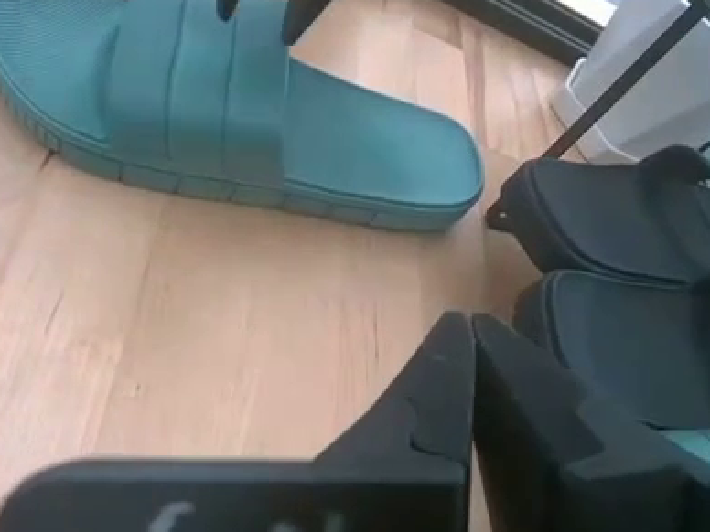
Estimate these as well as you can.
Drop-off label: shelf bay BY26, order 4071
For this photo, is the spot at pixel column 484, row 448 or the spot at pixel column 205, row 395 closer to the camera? The spot at pixel column 484, row 448.
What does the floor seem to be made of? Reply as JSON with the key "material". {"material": "wood"}
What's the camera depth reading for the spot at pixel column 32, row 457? 217 mm.
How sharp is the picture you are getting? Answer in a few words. Rather soft and slightly blurry.
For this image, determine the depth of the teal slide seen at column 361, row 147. 327 mm.
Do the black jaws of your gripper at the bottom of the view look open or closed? They look closed, with the two jaws meeting.
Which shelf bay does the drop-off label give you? The label gives shelf bay BY26.
